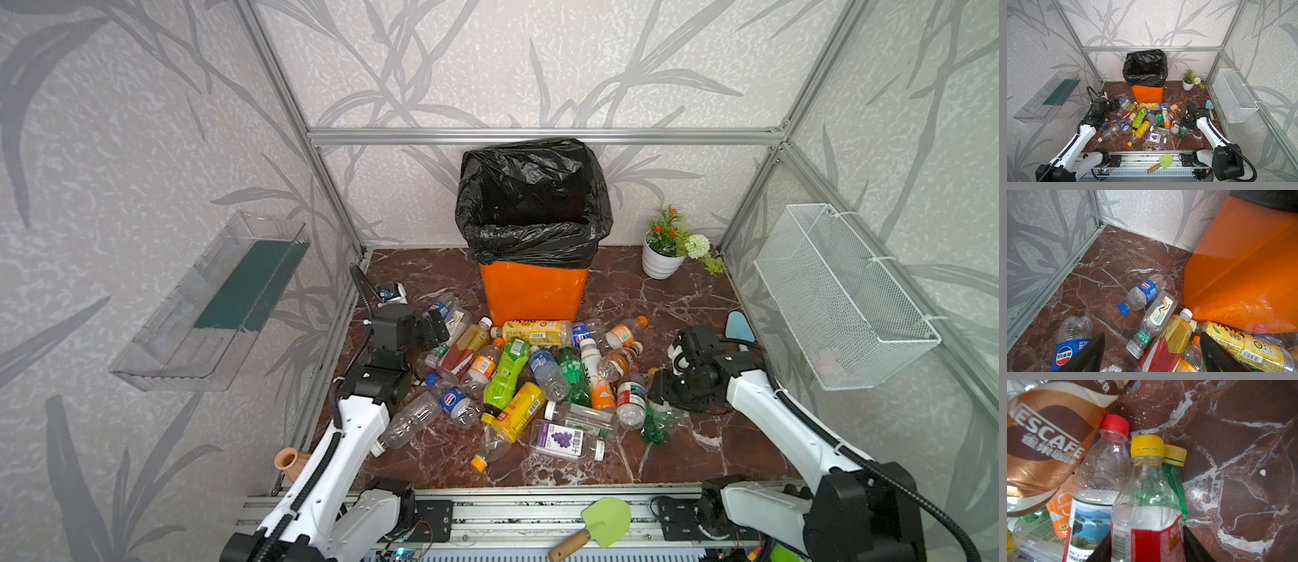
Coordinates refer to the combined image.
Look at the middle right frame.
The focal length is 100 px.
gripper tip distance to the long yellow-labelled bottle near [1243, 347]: 28 centimetres.
